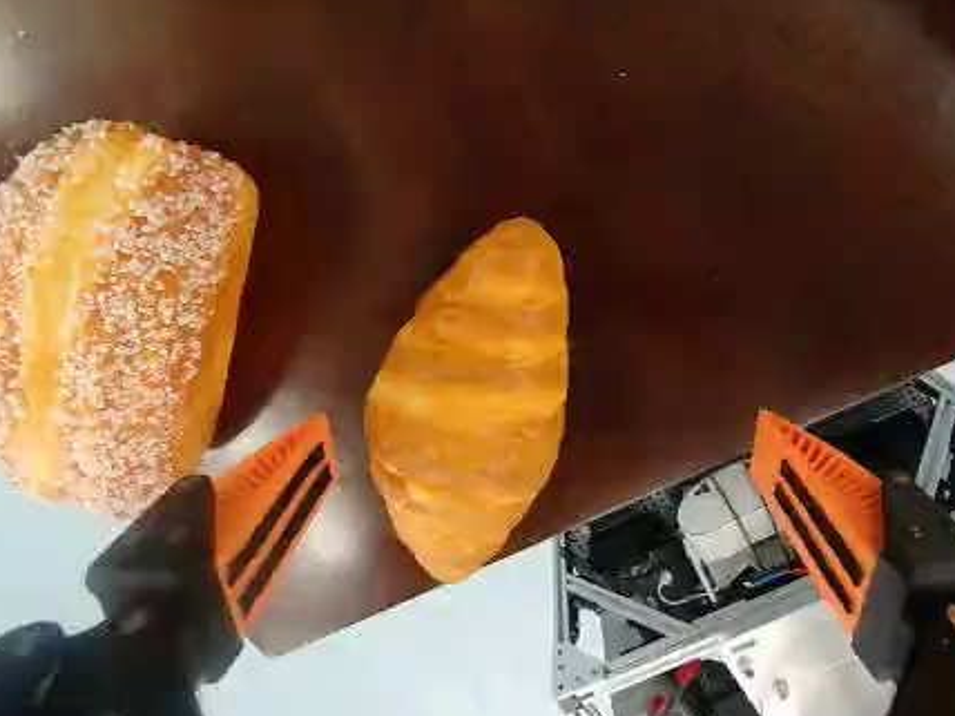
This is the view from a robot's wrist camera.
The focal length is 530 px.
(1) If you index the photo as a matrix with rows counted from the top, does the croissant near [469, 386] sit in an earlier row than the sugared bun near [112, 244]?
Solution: no
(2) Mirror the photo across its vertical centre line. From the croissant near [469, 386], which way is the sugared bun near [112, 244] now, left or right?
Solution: right
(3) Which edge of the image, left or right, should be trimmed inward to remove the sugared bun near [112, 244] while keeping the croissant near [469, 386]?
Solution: left
